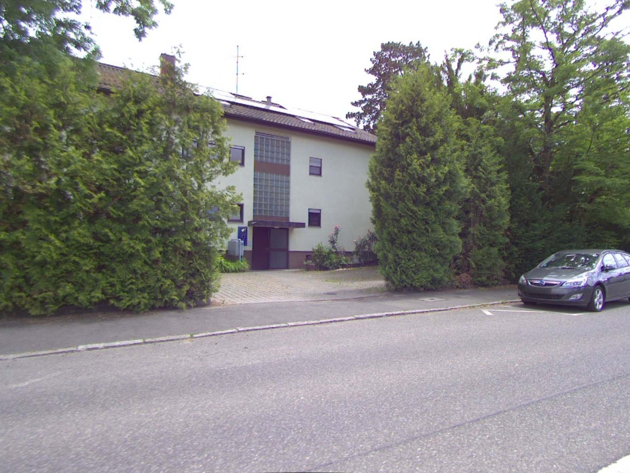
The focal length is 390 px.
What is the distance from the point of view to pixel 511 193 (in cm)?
1484

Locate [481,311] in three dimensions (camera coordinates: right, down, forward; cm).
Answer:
(387, 169, 911)

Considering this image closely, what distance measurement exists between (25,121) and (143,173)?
220 cm

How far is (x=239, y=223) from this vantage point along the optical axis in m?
19.4

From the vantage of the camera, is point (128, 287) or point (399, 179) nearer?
point (128, 287)

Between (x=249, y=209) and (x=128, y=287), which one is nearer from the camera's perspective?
(x=128, y=287)

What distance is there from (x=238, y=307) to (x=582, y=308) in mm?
8310

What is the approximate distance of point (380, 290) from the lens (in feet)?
39.5

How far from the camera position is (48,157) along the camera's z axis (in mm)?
7122

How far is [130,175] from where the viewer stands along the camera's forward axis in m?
7.78

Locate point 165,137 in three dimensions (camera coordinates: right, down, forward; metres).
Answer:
(-3.38, -2.14, 8.72)

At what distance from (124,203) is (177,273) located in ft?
5.83

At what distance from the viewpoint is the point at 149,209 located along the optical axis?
28.1ft

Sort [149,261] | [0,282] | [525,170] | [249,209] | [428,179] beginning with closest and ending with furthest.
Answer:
[0,282] < [149,261] < [428,179] < [525,170] < [249,209]

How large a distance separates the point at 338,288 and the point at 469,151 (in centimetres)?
678

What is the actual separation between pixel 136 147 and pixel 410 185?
751 cm

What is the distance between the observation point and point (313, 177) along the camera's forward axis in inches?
855

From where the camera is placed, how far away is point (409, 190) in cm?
1164

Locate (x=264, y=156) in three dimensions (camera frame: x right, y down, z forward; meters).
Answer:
(-2.67, -4.00, 20.27)

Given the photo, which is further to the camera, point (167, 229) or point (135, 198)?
point (167, 229)

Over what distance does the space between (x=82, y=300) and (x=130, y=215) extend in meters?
1.87

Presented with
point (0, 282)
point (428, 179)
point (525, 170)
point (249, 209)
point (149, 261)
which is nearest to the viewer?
point (0, 282)

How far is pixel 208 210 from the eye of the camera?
9247 mm
